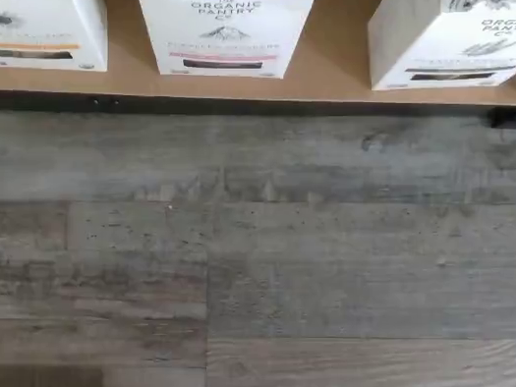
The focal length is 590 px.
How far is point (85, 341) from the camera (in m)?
0.623
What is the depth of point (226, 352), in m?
0.622
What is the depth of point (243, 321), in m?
0.624
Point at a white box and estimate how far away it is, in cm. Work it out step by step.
Position in the image: (213, 32)
Opposite edges: (149, 33), (300, 33)
Span in pixels = 300 − 149 = 151 px
True span ≈ 11.7 cm
Depth = focal length × true span / span in pixels = 590 × 11.7 / 151 = 45.7 cm
